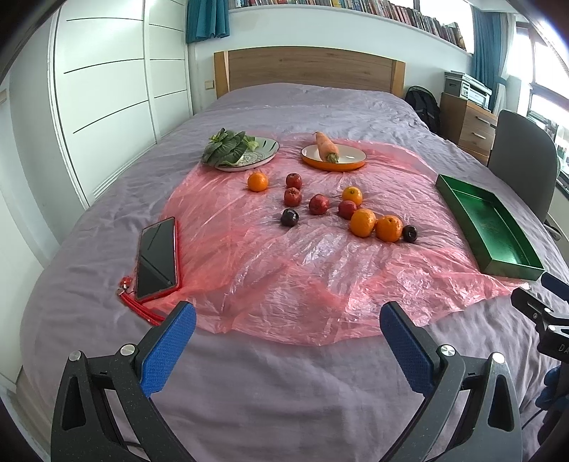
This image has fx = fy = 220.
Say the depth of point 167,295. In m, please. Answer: 0.243 m
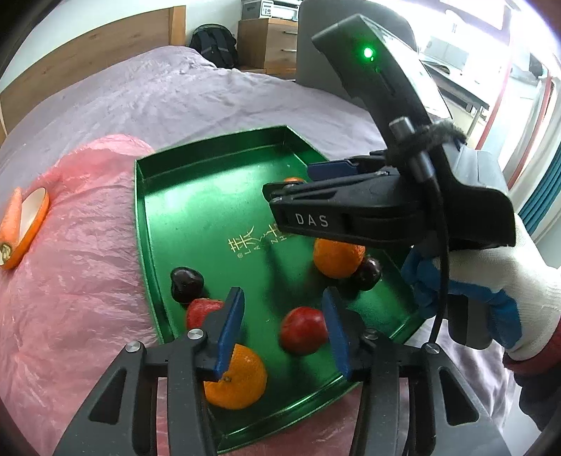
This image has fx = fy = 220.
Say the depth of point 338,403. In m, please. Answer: 0.113 m
